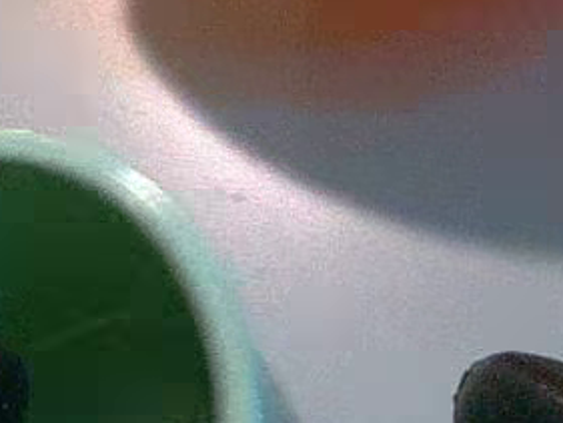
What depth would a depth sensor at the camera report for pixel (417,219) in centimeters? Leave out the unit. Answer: 18.2
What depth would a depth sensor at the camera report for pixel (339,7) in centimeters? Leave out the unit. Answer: 20.4
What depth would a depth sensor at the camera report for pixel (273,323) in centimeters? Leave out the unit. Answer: 17.8
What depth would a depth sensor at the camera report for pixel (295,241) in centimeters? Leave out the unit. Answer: 18.5
